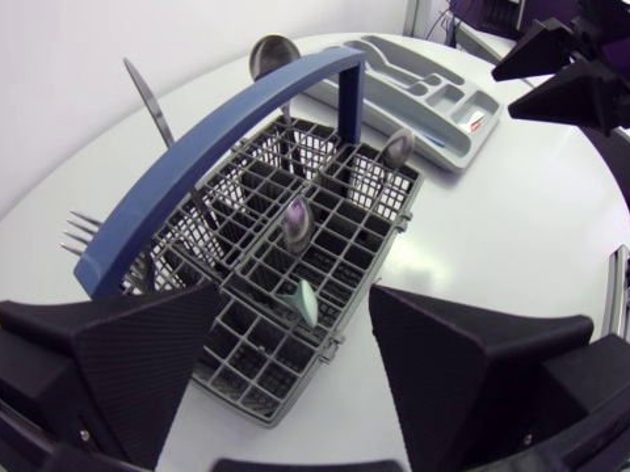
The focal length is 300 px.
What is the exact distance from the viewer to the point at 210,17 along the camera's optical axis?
484 millimetres

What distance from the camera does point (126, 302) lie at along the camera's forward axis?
0.200 ft

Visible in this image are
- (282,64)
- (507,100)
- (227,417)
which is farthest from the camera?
(507,100)

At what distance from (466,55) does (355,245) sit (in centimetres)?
85.6

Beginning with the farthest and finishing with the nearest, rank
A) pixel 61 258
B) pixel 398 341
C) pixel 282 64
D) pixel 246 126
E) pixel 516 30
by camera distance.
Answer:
pixel 516 30 > pixel 61 258 > pixel 282 64 > pixel 246 126 > pixel 398 341

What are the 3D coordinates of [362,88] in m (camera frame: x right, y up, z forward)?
(0.036, 0.108, 0.198)

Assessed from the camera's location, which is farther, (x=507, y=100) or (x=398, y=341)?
(x=507, y=100)

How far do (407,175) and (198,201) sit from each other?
16.4 cm

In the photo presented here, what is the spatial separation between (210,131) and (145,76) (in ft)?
1.795

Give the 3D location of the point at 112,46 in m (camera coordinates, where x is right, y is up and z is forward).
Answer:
(-0.370, 0.338, 0.364)

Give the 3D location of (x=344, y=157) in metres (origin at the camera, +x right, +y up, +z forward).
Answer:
(0.025, 0.065, 0.243)

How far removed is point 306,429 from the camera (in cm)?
22.5

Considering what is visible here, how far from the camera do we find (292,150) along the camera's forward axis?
237 millimetres

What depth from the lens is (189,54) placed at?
1.678ft

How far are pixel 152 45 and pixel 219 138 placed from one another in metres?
0.549

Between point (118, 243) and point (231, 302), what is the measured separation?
9.1 cm

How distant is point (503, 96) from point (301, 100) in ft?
1.645

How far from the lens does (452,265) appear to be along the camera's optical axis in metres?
0.317

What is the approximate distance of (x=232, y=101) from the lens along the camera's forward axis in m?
0.112

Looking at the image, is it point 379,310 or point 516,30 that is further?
point 516,30

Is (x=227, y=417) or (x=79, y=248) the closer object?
(x=227, y=417)

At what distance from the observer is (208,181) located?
0.715ft

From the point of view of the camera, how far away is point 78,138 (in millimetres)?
419
